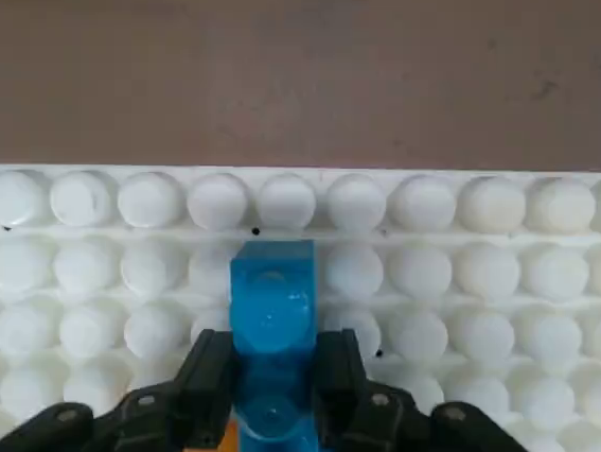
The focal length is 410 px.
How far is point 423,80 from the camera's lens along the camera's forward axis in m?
0.211

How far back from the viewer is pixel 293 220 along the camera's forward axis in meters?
0.186

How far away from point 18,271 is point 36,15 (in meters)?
0.132

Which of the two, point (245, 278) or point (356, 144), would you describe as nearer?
point (245, 278)

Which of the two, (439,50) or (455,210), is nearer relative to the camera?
(455,210)

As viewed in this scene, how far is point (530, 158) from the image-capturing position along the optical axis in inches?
8.49

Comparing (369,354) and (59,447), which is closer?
(59,447)

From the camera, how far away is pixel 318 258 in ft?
0.635

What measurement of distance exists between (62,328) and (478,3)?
0.859 ft

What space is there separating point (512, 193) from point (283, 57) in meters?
0.130

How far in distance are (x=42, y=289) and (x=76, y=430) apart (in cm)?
13.4

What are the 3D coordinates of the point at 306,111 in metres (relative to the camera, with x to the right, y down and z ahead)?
(0.003, -0.060, 0.214)

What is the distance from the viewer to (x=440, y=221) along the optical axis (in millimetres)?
184

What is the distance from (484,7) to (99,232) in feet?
0.730

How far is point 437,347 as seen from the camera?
0.192 metres

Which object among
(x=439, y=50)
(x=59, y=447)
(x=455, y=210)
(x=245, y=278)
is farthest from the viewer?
(x=439, y=50)

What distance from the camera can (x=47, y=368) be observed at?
0.203 metres

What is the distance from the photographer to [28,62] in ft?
0.701

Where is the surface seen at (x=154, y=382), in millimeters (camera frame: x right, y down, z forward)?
(-71, 76, 200)

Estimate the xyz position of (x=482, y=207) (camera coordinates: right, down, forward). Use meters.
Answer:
(0.082, -0.008, 0.184)

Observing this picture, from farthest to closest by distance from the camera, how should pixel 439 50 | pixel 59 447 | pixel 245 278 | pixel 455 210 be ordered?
pixel 439 50
pixel 455 210
pixel 245 278
pixel 59 447

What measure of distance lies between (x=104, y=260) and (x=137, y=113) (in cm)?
8.0

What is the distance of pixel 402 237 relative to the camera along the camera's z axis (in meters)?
0.194
